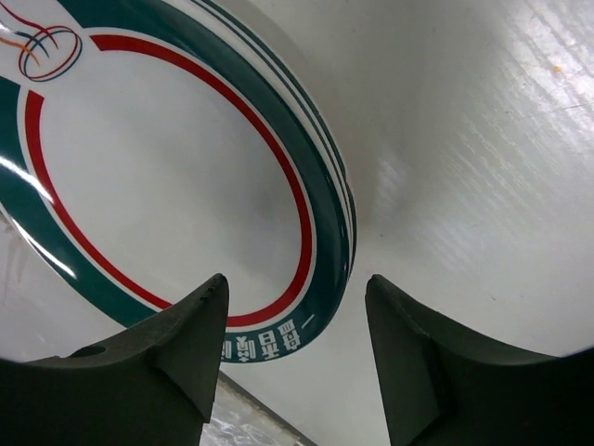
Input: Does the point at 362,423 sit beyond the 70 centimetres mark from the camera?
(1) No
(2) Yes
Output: (1)
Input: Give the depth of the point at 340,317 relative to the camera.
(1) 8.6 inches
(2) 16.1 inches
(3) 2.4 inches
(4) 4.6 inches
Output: (1)
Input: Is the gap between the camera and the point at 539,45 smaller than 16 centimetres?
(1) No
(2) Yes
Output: (2)
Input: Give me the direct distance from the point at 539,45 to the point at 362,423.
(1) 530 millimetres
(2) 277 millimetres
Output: (2)
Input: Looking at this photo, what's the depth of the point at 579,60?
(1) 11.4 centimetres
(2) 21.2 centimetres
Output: (1)
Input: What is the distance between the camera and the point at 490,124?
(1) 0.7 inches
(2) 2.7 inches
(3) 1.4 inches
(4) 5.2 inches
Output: (4)
